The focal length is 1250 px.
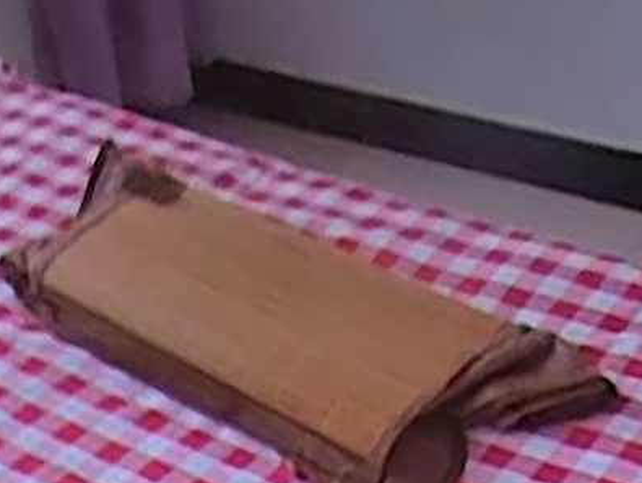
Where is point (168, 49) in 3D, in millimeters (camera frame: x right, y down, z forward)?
(-298, -373, 2448)

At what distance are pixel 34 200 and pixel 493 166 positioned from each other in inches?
46.99

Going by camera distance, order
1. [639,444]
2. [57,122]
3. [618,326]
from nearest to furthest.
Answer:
[639,444] < [618,326] < [57,122]

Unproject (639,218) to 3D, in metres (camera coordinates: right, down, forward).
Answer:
(0.563, -0.039, 2.258)

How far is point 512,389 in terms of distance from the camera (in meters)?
1.104

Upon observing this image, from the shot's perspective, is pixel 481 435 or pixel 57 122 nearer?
pixel 481 435

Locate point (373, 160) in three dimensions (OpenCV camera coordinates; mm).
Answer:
(107, -168, 2625)

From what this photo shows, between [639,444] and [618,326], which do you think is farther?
[618,326]

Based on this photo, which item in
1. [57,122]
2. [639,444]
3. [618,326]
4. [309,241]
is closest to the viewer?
[639,444]

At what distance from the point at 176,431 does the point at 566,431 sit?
0.341 meters

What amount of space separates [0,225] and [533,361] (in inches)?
24.21

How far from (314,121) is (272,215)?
123.8 centimetres

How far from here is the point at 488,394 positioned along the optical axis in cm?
110.8

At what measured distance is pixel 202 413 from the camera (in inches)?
44.33

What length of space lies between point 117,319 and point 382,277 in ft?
0.882

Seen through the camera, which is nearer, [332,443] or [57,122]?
[332,443]

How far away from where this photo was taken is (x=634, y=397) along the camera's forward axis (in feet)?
3.578

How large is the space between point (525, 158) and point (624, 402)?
1284 millimetres

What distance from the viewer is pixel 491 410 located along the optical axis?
1.097 m

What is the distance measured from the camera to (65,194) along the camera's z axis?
1.399m

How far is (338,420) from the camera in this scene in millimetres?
1067

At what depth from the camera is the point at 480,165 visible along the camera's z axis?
2.428m

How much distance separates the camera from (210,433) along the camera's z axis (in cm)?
110.9
